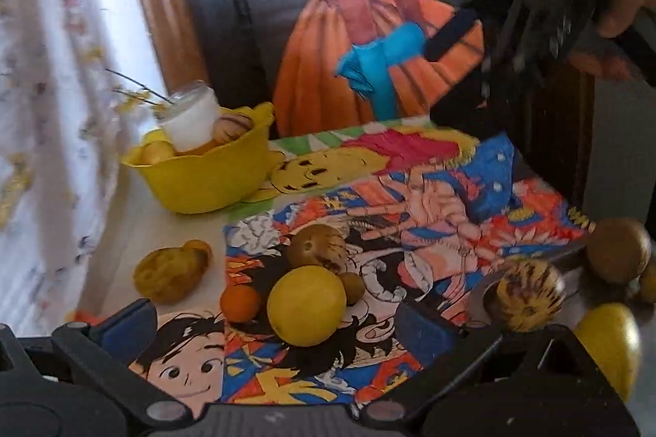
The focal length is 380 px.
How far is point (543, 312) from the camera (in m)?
0.193
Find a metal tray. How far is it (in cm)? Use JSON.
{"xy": [576, 265], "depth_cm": 24.0}
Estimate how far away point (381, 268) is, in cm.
32.4
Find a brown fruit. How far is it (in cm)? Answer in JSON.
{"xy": [318, 248], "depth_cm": 31.3}
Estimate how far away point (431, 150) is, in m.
0.513
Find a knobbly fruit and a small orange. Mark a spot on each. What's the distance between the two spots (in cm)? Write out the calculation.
Knobbly fruit: at (171, 274), depth ≈ 32.5 cm
Small orange: at (240, 303), depth ≈ 29.6 cm
Offset across the image ≈ 6.8 cm
Depth offset = 32.5 - 29.6 = 2.9 cm
Total distance = sqrt(offset across the image^2 + depth offset^2) = sqrt(6.8^2 + 2.9^2) = 7.4 cm
